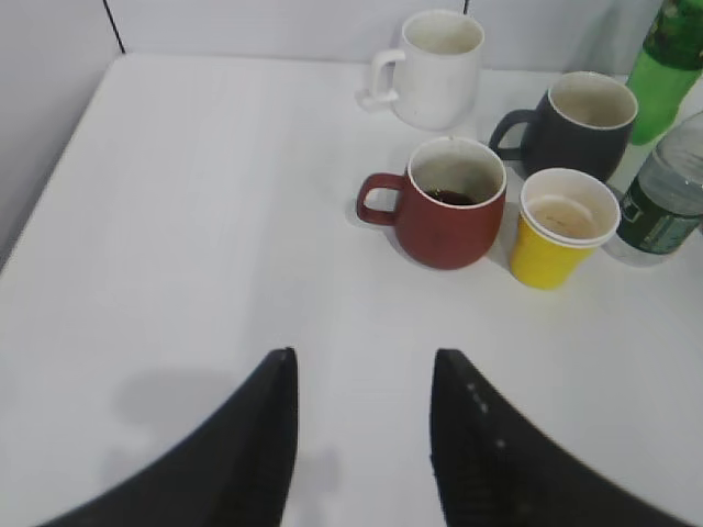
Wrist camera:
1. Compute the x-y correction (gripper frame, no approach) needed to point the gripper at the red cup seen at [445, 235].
right: 6.9 centimetres; down: 7.2 centimetres
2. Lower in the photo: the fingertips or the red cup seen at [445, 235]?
the fingertips
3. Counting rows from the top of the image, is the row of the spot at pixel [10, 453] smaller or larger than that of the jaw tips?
larger
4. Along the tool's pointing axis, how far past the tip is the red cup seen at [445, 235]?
29.6 centimetres
